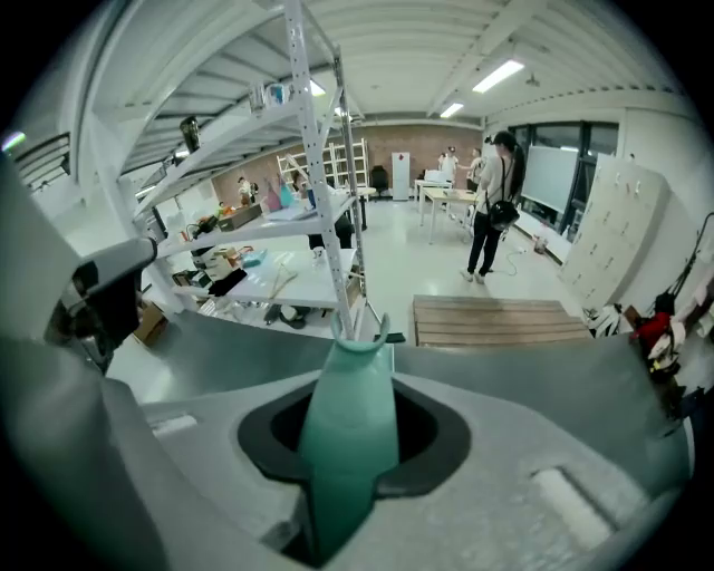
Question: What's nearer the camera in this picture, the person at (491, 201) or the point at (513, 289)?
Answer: the person at (491, 201)

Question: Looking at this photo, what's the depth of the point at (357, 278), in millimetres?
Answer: 1433mm

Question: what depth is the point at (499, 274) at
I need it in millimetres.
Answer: 1862mm

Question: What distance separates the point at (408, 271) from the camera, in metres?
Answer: 2.098m

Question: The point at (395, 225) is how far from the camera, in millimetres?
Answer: 3375mm

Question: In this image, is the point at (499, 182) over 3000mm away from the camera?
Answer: no

